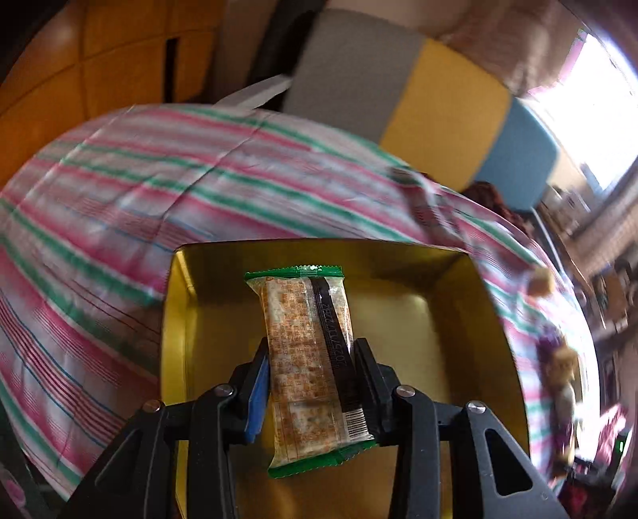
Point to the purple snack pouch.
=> The camera can't see the purple snack pouch from here.
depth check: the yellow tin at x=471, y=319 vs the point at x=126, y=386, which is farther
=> the yellow tin at x=471, y=319
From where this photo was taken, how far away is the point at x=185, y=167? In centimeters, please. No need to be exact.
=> ~26 centimeters
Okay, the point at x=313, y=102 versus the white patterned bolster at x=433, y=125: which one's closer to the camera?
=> I don't see a white patterned bolster.
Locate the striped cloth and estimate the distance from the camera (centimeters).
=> x=139, y=191, 22 centimeters
